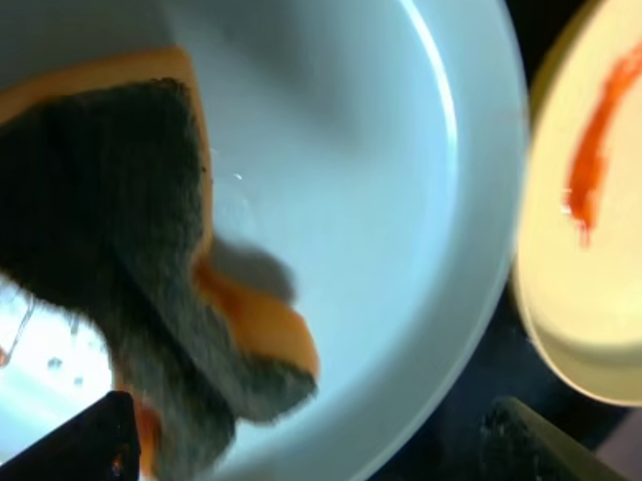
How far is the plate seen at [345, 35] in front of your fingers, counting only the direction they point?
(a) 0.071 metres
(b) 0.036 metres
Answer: a
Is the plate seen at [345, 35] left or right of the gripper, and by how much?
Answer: 0.009 metres right
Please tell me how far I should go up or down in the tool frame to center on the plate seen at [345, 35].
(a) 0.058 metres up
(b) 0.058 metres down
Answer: a
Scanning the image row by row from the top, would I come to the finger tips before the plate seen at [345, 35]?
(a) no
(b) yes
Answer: a
